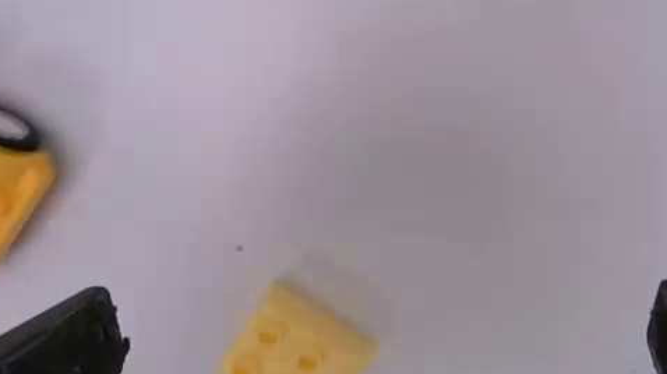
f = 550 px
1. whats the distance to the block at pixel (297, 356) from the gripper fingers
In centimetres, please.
About 10.8 cm
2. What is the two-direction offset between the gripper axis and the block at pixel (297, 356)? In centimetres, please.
3.0 cm left and 8.4 cm down
